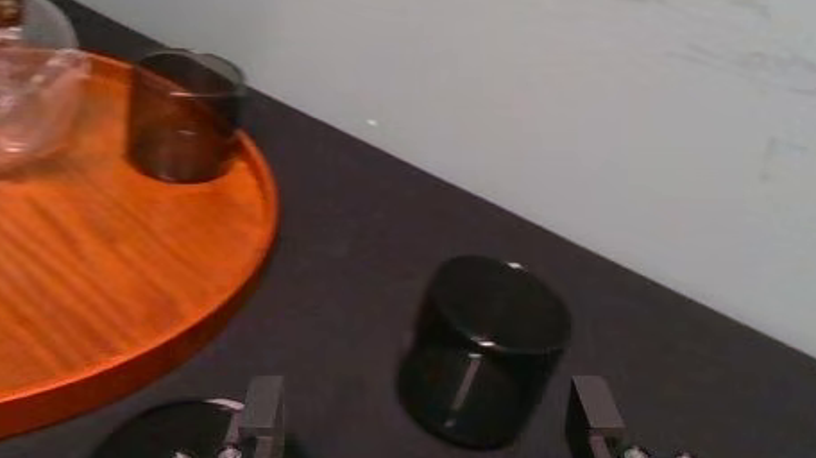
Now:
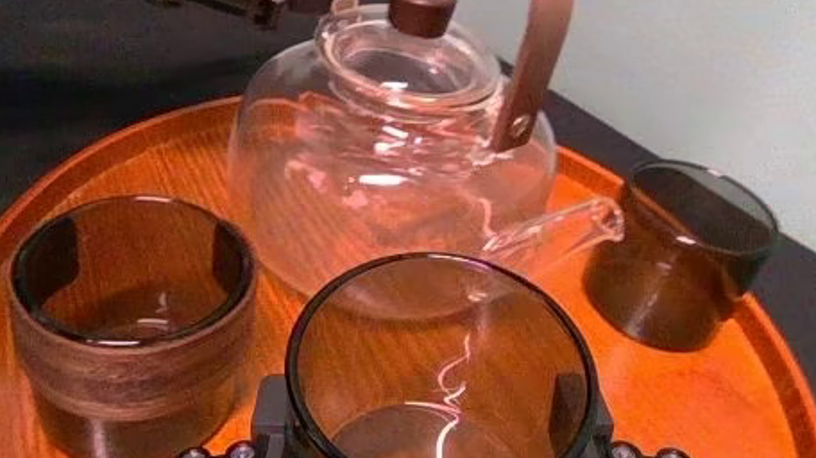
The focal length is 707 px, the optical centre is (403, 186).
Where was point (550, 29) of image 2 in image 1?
out of view
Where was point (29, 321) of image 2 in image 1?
out of view
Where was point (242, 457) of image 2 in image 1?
out of view
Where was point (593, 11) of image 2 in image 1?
out of view
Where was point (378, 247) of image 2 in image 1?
out of view
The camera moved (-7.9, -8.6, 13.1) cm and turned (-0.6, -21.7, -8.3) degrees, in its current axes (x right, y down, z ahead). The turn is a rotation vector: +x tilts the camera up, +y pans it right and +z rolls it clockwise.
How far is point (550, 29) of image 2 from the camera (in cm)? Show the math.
Match in image 1: out of view, so can't triangulate
Depth ≈ 23.0 cm
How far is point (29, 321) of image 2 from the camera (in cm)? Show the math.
Match in image 1: out of view, so can't triangulate
Depth ≈ 18.5 cm
